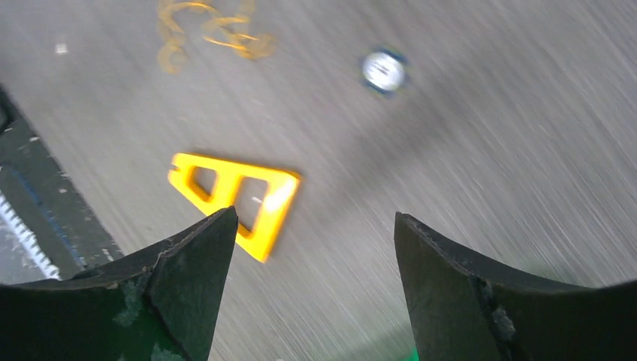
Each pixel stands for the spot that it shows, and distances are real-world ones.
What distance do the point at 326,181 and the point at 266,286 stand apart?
0.441ft

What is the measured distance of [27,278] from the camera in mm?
433

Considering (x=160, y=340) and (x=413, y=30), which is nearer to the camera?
(x=160, y=340)

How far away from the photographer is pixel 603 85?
0.24 metres

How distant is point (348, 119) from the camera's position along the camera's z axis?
0.29 m

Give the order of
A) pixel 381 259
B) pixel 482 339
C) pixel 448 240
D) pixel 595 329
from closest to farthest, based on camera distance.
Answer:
pixel 595 329
pixel 482 339
pixel 448 240
pixel 381 259

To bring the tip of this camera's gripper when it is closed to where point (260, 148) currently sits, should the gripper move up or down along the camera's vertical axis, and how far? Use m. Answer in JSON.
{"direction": "up", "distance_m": 0.049}

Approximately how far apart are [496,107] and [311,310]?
260 millimetres

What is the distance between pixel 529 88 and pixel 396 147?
11.2cm

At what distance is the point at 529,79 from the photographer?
0.25 m

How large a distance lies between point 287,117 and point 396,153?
106mm

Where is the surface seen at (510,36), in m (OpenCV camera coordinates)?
(0.148, -0.113, 0.251)

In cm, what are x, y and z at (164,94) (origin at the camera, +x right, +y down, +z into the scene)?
(-16.2, -9.0, 33.5)

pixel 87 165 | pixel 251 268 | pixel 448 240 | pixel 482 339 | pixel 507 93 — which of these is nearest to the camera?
pixel 482 339

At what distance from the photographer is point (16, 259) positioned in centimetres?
43.2

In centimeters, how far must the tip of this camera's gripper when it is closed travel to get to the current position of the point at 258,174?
16.9

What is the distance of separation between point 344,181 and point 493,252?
0.14 meters

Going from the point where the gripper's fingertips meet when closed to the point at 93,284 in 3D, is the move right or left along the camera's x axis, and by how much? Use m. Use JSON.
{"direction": "left", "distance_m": 0.041}

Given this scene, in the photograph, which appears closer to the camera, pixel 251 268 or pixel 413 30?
pixel 413 30

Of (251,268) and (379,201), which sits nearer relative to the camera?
(379,201)

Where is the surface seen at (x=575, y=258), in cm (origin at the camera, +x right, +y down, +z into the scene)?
(21.3, 6.4, 26.8)

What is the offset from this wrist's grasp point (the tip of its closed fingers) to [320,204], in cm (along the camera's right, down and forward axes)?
(0.3, 0.5, 16.6)

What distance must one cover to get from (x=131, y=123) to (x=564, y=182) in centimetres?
41.8

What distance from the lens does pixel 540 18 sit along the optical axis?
0.800 ft

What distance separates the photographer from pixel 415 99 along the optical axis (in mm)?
276

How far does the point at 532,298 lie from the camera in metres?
0.05

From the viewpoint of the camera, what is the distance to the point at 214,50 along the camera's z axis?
1.026 ft
